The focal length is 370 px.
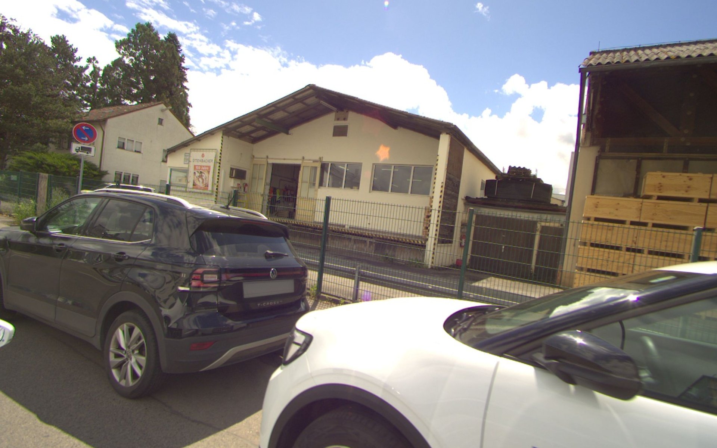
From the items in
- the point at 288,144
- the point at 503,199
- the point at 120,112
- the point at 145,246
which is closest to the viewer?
the point at 145,246

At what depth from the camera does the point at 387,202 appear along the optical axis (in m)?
16.4

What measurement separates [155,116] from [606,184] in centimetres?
3482

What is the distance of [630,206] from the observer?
33.7ft

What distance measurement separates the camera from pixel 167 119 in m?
33.9

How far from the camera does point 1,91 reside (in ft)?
99.3

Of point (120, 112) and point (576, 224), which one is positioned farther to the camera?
point (120, 112)

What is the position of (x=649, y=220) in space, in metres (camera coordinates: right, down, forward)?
(7.89, -0.35, 10.05)

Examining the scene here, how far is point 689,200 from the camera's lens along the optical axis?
10.2 metres

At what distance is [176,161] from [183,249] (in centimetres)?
2101

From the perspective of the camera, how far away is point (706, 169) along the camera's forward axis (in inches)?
397

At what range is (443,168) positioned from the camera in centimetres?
1304

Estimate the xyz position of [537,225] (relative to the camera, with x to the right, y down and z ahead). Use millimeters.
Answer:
(6840, -317, 14173)

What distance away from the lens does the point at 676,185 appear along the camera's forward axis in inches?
384

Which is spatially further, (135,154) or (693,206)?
(135,154)

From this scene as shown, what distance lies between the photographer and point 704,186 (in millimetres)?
9446

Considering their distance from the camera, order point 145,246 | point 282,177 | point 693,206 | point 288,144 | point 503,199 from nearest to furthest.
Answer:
1. point 145,246
2. point 693,206
3. point 503,199
4. point 288,144
5. point 282,177

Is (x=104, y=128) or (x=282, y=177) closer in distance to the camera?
(x=282, y=177)

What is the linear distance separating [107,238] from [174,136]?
3604 cm

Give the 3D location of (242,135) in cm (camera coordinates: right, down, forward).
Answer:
(-631, -509, 1977)

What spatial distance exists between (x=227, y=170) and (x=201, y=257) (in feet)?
60.1

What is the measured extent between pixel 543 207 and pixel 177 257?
13967mm

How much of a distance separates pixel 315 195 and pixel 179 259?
15937 millimetres
